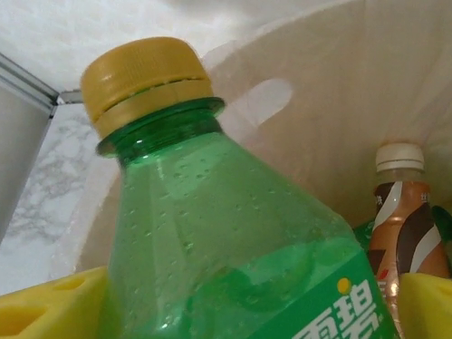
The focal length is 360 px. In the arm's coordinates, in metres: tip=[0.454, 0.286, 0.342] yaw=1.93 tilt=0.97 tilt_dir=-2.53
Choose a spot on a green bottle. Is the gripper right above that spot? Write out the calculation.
Green bottle: at (235, 270)
Spot straight below the gripper: (262, 289)
Gap right in the image ≈ 0.004 m
Gap up in the image ≈ 0.000 m
Image right, in the arm's axes = (cos(yaw), sin(yaw)) = (cos(1.93), sin(1.93)) = (-0.352, 0.936)
Image up, in the arm's axes = (-sin(yaw), cos(yaw)) = (-0.936, -0.352)
Move = gap right × image right + gap up × image up = 0.004 × (-0.352, 0.936) + 0.000 × (-0.936, -0.352) = (-0.001, 0.004) m
Goal = tip + move = (0.454, 0.286) + (-0.001, 0.004) = (0.453, 0.290) m
Distance to move = √((-0.001)² + 0.004²) = 0.004 m
Lined up (within 0.02 m)? 0.004 < 0.02, so yes
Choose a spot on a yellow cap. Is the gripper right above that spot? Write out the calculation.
Yellow cap: at (148, 75)
Spot straight below the gripper: (262, 289)
Gap right in the image ≈ -0.013 m
Gap up in the image ≈ 0.040 m
Image right, in the arm's axes = (cos(yaw), sin(yaw)) = (cos(1.93), sin(1.93)) = (-0.352, 0.936)
Image up, in the arm's axes = (-sin(yaw), cos(yaw)) = (-0.936, -0.352)
Move = gap right × image right + gap up × image up = -0.013 × (-0.352, 0.936) + 0.040 × (-0.936, -0.352) = (-0.033, -0.026) m
Goal = tip + move = (0.454, 0.286) + (-0.033, -0.026) = (0.421, 0.260) m
Distance to move = √((-0.033)² + (-0.026)²) = 0.042 m
Lined up (within 0.02 m)? 0.042 ≥ 0.02, so no
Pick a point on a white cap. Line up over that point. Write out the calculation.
White cap: at (399, 155)
Spot straight below the gripper: (262, 289)
Gap right in the image ≈ 0.048 m
Gap up in the image ≈ 0.104 m
Image right, in the arm's axes = (cos(yaw), sin(yaw)) = (cos(1.93), sin(1.93)) = (-0.352, 0.936)
Image up, in the arm's axes = (-sin(yaw), cos(yaw)) = (-0.936, -0.352)
Move = gap right × image right + gap up × image up = 0.048 × (-0.352, 0.936) + 0.104 × (-0.936, -0.352) = (-0.114, 0.008) m
Goal = tip + move = (0.454, 0.286) + (-0.114, 0.008) = (0.340, 0.294) m
Distance to move = √((-0.114)² + 0.008²) = 0.114 m
Lined up already (within 0.02 m)? 0.114 ≥ 0.02, so no
